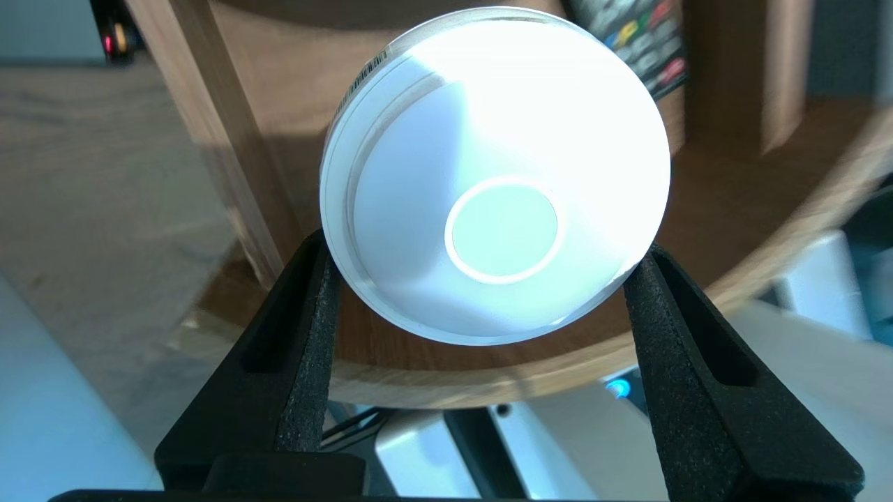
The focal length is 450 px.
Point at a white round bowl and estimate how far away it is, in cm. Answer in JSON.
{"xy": [494, 173], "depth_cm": 9.2}
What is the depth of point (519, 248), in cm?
10.1
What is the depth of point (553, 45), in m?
0.084
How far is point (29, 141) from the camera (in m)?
0.589
